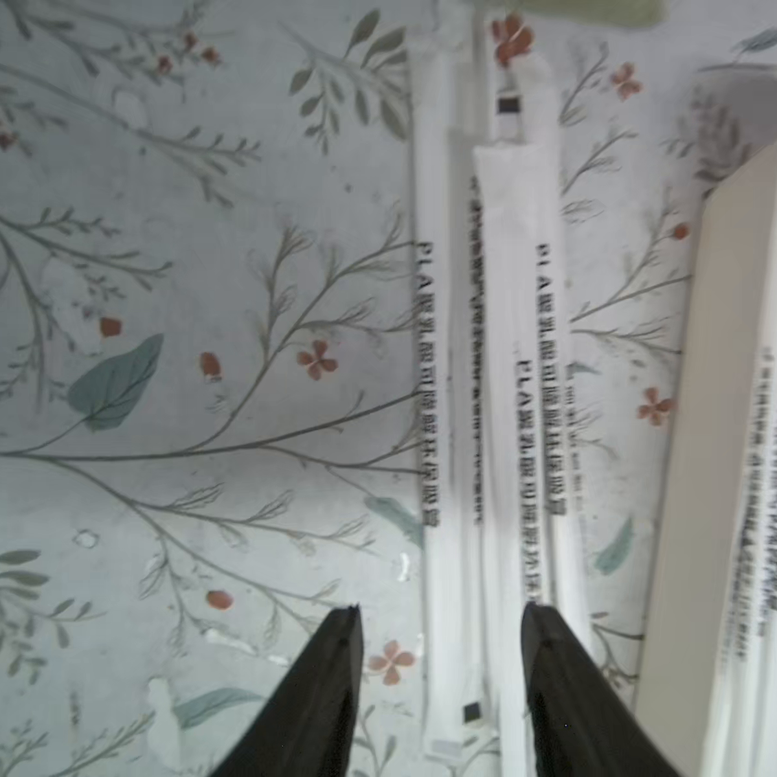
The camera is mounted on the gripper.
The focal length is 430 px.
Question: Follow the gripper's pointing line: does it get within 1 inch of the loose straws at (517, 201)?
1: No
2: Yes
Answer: 1

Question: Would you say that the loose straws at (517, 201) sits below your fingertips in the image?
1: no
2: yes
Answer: 1

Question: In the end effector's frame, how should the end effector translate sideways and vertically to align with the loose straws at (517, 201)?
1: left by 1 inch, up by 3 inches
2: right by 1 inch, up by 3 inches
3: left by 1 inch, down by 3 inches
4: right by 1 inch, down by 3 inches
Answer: 2

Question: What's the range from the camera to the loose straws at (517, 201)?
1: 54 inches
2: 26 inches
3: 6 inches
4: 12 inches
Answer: 3

